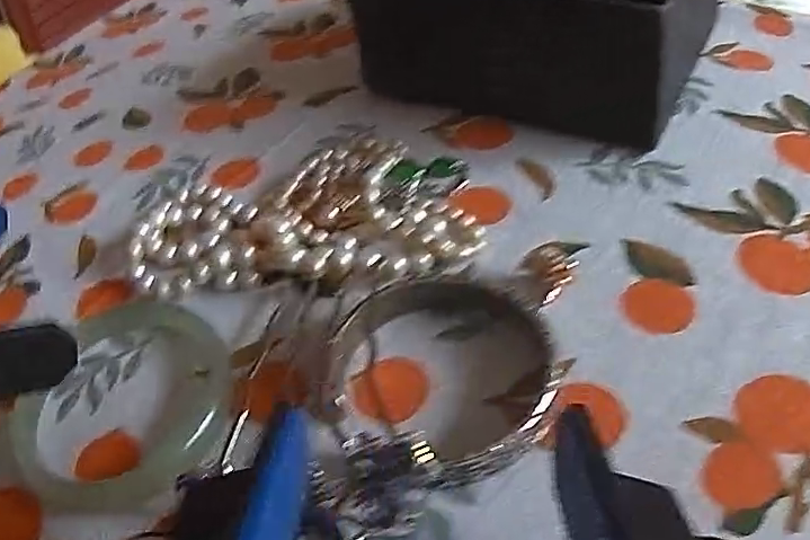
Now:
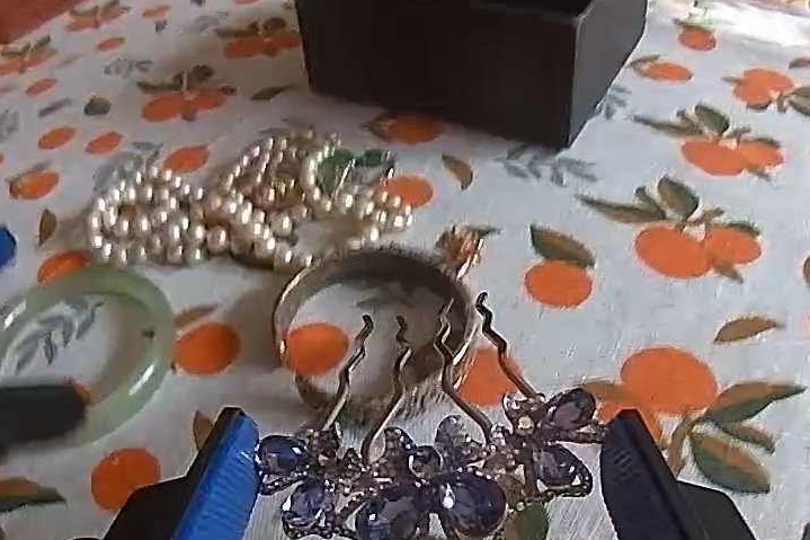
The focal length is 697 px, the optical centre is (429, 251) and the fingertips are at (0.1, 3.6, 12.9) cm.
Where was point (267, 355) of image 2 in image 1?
[336, 398]
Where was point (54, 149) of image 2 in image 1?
[92, 166]
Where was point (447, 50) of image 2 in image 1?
[518, 43]
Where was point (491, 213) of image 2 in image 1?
[577, 226]
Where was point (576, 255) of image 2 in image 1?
[674, 271]
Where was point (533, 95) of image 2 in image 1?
[615, 90]
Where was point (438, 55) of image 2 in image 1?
[508, 49]
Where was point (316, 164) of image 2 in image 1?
[380, 176]
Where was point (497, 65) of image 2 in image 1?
[573, 59]
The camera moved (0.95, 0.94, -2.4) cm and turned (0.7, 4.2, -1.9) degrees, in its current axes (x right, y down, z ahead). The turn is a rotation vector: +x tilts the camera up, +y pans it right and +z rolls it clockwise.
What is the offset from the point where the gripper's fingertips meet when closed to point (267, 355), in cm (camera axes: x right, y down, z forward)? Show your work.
In image 1: (336, 398)
Lens distortion: small
Corrected for the turn = (336, 398) rotated by (-0.7, -4.2, 1.9) degrees = (278, 405)
Disparity in y = 405 − 355 = 50 px
Pixels from centre = 405 − 251 = 154 px
Depth = (focal length × move down − pixels from centre × move ahead) / disparity = (697 × 0.94 − 154 × (-2.4)) / 50 = (655.18 − (-369.6)) / 50 = 1024.78 / 50 = 20.5 cm
Right of the camera ≈ -4.9 cm
Down from the camera ≈ 3.1 cm
Offset = (right, down, depth) − fingertips = (-4.9, 3.1, 20.5) − (0.1, 3.6, 12.9) = (-5.0, -0.5, 7.6) cm
Is that point where the fingertips would close? no
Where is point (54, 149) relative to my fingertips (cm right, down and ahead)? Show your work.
In image 1: (92, 166)
Lens distortion: too large to triangulate
Depth by eye ≈ 30.0 cm
Right of the camera ≈ -18.2 cm
Down from the camera ≈ -5.0 cm
Offset = (right, down, depth) − fingertips = (-18.2, -5.0, 30.0) − (0.1, 3.6, 12.9) = (-18.3, -8.6, 17.1) cm
Is that point where the fingertips would close? no
